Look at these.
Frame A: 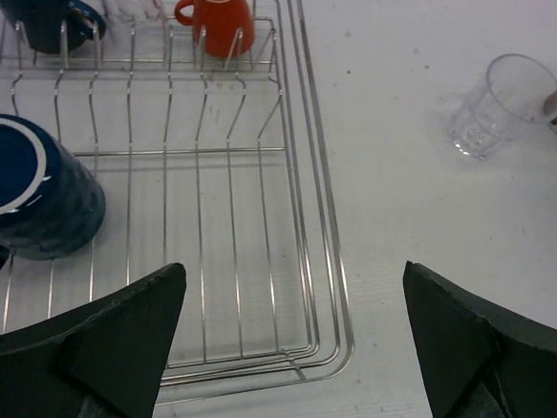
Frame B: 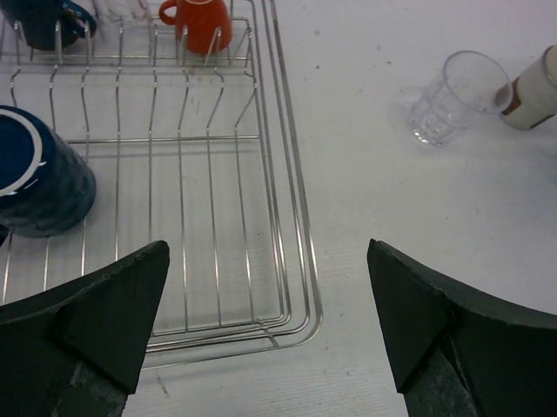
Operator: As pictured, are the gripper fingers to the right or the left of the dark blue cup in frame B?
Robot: right
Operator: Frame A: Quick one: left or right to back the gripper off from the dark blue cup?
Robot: right
